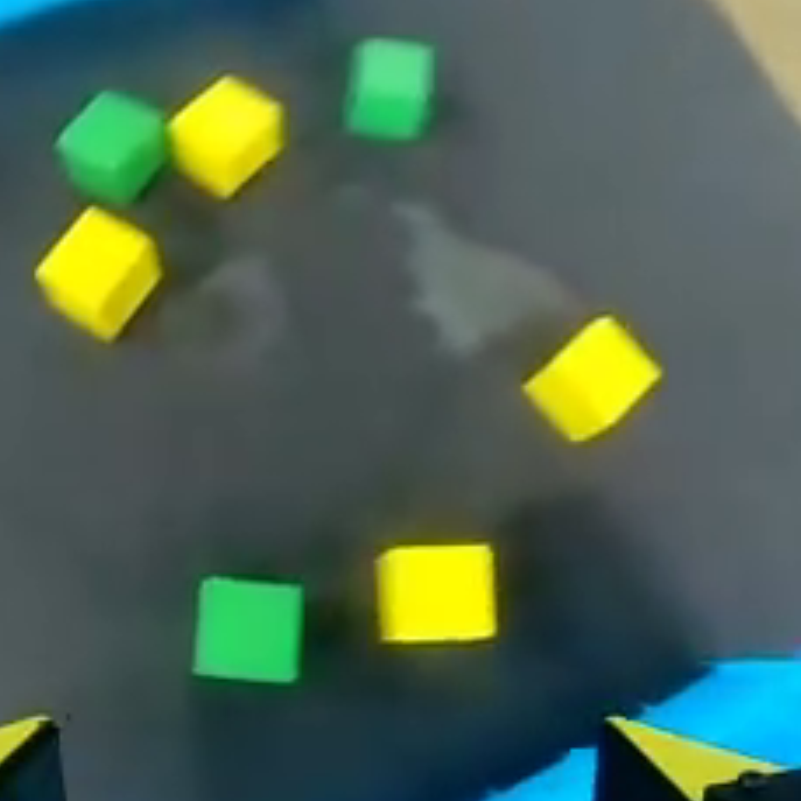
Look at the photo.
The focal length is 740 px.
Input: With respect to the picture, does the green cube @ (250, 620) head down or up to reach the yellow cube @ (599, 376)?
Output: Up
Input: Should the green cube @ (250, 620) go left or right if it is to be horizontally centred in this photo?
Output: Right
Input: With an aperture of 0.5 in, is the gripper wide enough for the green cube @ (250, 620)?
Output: Nope
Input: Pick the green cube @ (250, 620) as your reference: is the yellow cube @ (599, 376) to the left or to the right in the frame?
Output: Right
